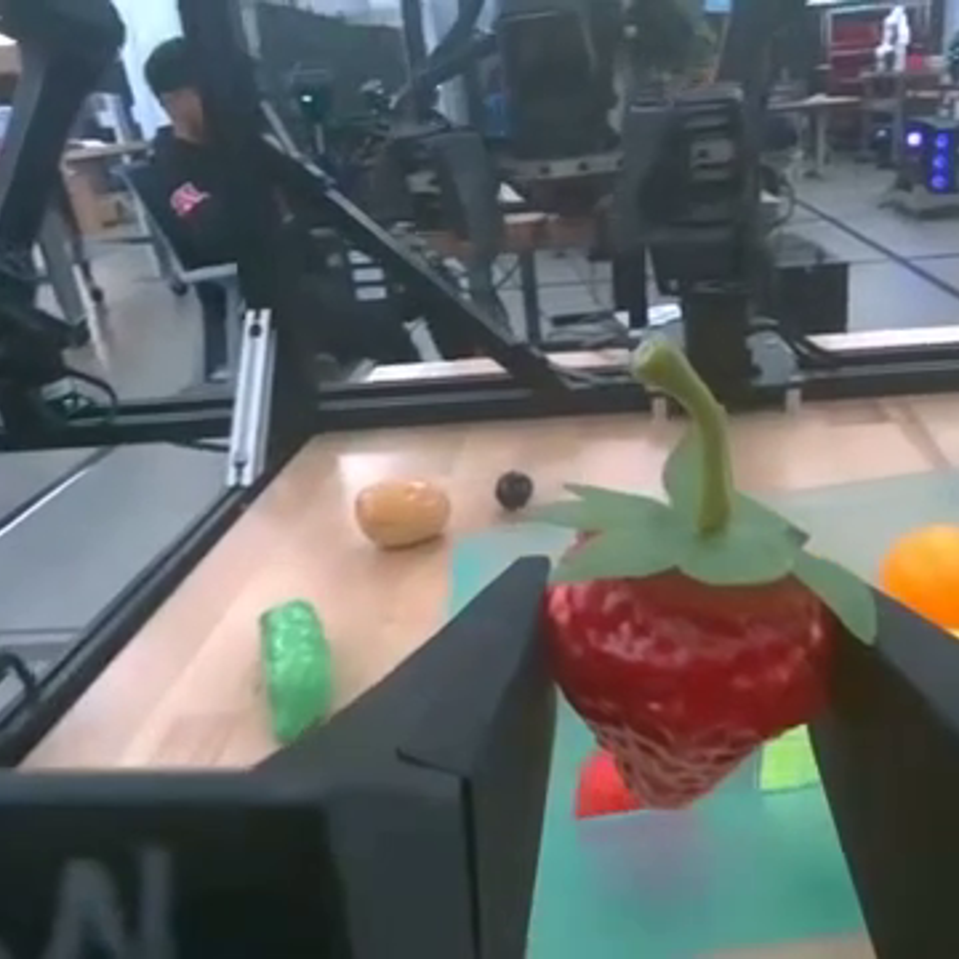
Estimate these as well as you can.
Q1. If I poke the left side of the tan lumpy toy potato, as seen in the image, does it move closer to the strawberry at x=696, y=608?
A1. yes

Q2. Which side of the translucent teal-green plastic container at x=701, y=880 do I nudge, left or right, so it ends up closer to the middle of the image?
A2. right

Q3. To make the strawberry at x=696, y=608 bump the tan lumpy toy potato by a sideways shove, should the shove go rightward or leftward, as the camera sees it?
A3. leftward

